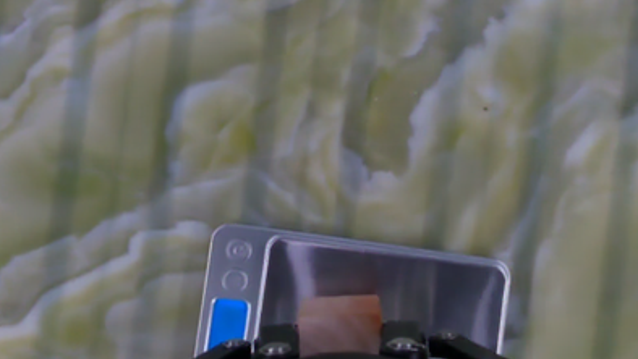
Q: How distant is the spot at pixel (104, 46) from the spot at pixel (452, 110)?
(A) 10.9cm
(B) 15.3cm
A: B
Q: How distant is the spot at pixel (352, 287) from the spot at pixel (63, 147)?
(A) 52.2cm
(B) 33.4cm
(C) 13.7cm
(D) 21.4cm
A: C
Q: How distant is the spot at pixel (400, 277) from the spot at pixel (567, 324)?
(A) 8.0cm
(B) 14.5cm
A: A
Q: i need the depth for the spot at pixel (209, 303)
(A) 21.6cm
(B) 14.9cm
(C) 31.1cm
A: C
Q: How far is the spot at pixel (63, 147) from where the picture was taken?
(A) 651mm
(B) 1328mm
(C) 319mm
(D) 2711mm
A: C
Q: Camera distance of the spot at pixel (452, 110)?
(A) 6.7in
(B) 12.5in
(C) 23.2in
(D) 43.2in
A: B
